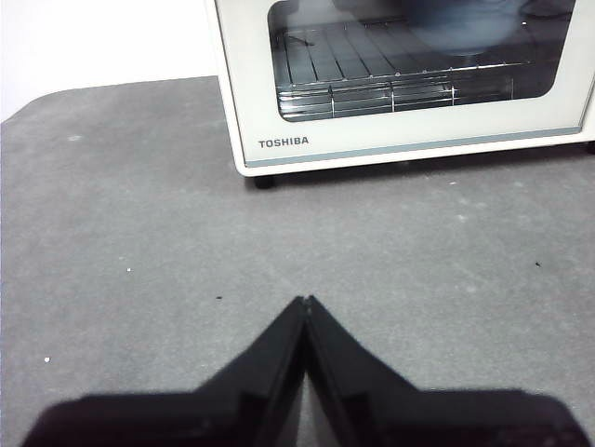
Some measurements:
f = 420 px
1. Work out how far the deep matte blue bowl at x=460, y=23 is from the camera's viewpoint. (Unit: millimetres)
310
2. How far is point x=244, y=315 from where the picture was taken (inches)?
10.5
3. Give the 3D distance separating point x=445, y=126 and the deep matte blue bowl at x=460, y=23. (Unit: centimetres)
7.8
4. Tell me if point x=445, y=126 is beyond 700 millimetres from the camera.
No.
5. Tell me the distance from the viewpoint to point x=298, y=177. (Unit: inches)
15.7
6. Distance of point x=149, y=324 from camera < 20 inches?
Yes.
